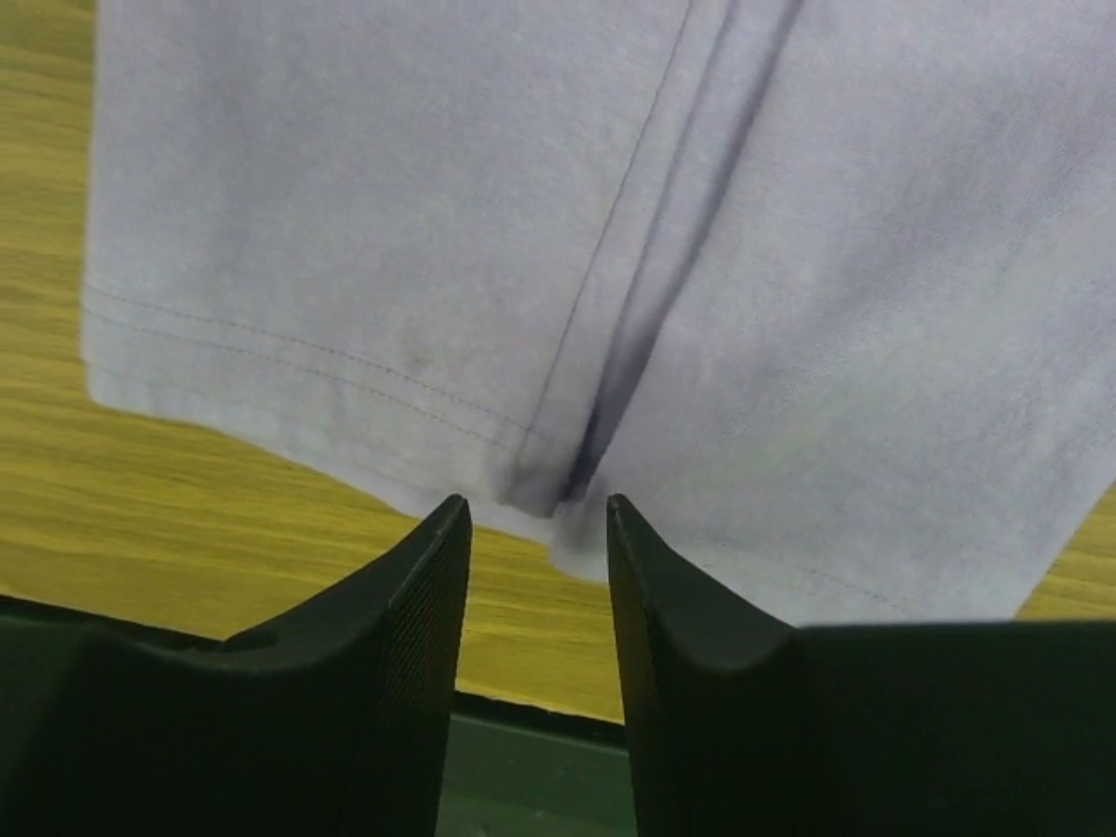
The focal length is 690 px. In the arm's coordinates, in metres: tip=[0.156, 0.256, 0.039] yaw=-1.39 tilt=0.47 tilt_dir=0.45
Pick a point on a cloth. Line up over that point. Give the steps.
Cloth: pixel (757, 269)
Where the gripper would land: (551, 460)
Gap right in the picture: about 0.044 m
Gap up in the picture: about 0.049 m
Picture right, in the arm's axes = (cos(yaw), sin(yaw)) = (cos(-1.39), sin(-1.39)) = (0.180, -0.984)
Picture up, in the arm's axes = (-sin(yaw), cos(yaw)) = (0.984, 0.180)
Move = gap right * picture right + gap up * picture up = 0.044 * (0.180, -0.984) + 0.049 * (0.984, 0.180) = (0.056, -0.034) m
Target = tip + move = (0.156, 0.256) + (0.056, -0.034) = (0.212, 0.222) m
Distance to move = sqrt(0.056^2 + (-0.034)^2) = 0.066 m
Already lined up (within 0.02 m)? 0.066 >= 0.02, so no
